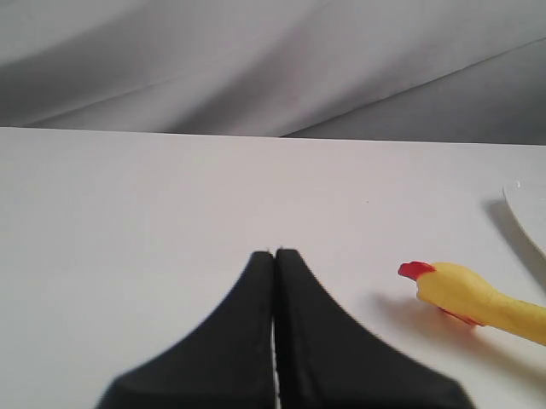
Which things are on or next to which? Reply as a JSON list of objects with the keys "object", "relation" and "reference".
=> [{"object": "yellow object with red parts", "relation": "on", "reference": "white table"}, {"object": "white plate-like item", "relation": "on", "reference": "white table"}, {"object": "yellow object with red parts", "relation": "next to", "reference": "white plate-like item"}]
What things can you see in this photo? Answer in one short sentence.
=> A yellow toy-like object with red parts, part of a white round-edged item like a plate, a white table, a grey backdrop and the dark gripper.
Right or left: which way to slide the gripper toward the plate at 526,213?
=> right
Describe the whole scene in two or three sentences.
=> A dark gripper points out over a mostly empty white table with a plain grey backdrop behind it. On the right, a yellow toy-like object with red parts lies on the table, partly out of view. Beside it, the edge of a white plate-like item shows at the side of the photo.
